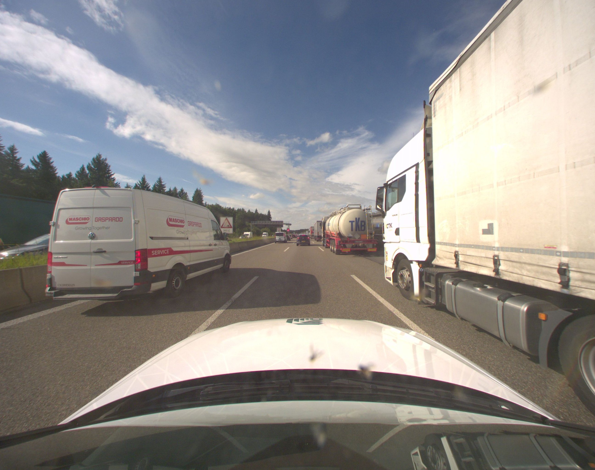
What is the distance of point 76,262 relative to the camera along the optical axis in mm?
3816

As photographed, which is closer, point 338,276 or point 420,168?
point 420,168

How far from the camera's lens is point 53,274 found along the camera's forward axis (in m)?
3.80

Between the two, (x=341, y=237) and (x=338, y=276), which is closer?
(x=338, y=276)

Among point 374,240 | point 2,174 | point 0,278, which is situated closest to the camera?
point 0,278

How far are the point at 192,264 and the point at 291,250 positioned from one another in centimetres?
1528

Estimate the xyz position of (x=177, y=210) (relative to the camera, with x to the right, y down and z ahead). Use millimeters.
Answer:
(-3250, -610, 5834)

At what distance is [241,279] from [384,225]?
16.4 feet

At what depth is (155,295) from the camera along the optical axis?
4.74m

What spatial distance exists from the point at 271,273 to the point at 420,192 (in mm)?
5976

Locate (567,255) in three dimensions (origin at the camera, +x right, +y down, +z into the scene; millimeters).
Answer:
(2277, 181, 1908)

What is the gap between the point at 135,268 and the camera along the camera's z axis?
420 centimetres

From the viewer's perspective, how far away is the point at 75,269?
3808 mm

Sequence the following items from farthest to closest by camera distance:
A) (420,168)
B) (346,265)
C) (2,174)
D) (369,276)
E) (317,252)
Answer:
1. (2,174)
2. (317,252)
3. (346,265)
4. (369,276)
5. (420,168)

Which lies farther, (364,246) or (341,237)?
(364,246)

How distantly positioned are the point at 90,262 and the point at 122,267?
18.4 inches

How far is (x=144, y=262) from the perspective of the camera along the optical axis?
4.44 m

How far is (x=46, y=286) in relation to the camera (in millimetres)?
3782

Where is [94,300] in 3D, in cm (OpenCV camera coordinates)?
(-353, 112, 379)

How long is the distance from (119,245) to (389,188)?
6273 mm

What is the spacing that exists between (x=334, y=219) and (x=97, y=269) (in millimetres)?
16110

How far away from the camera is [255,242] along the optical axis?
30617 millimetres

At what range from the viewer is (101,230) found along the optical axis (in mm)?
3871
